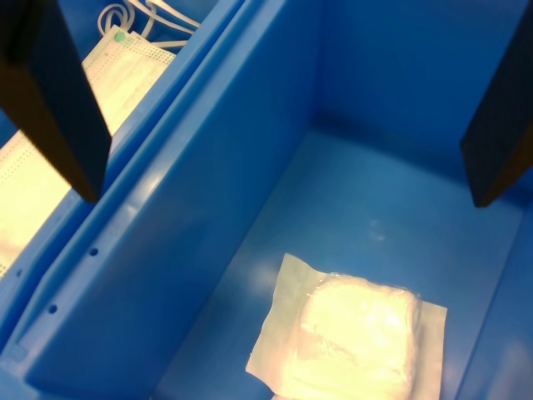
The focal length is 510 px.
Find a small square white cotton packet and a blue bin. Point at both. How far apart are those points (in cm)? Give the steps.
Small square white cotton packet: pixel (350, 342), depth ≈ 22.9 cm
Blue bin: pixel (209, 209), depth ≈ 22.2 cm
Gap in the image plane ≈ 8.5 cm
Depth gap = 22.9 - 22.2 = 0.7 cm
Distance = √(gap in the image plane² + depth gap²) = √(8.5² + 0.7²) = 8.5 cm
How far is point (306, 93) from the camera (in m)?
0.280
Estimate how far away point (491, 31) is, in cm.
21.4
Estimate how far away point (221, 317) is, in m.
0.267
